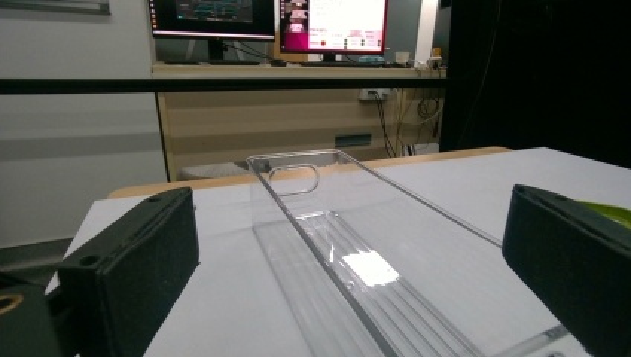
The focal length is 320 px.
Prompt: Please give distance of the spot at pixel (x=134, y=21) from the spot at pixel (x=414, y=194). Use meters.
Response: 1.310 meters

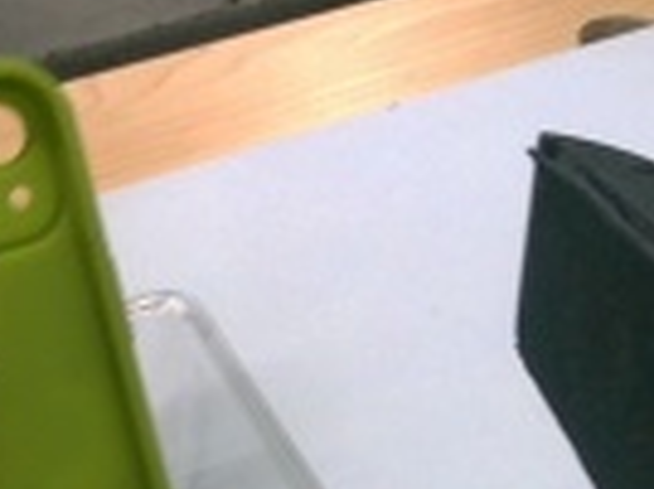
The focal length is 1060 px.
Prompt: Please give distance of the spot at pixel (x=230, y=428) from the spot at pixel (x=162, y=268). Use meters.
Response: 0.127 meters

